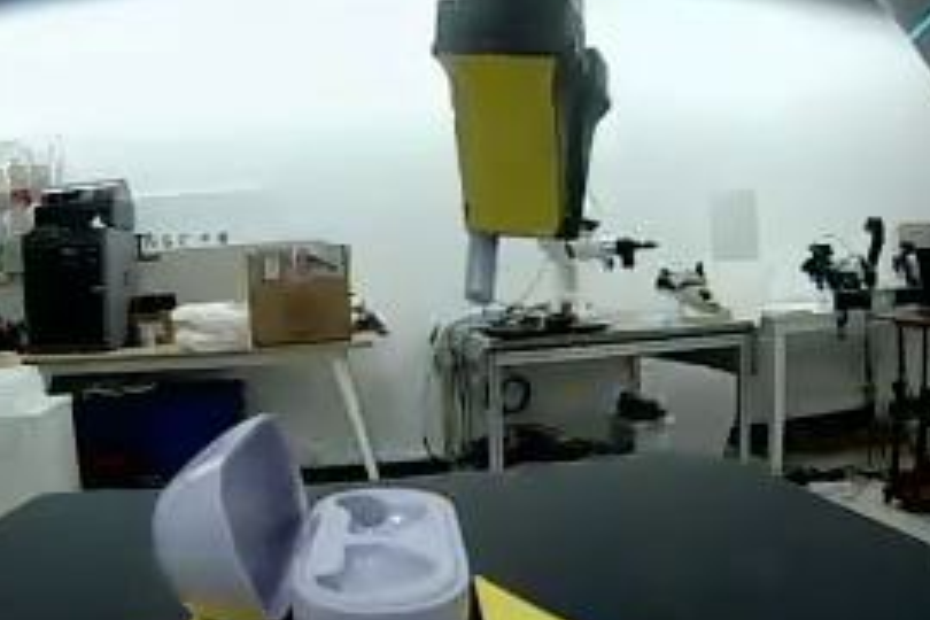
| the box @ (294, 280) width estimate | 0.34 metres |
| the box @ (294, 280) camera range | 2.44 metres |
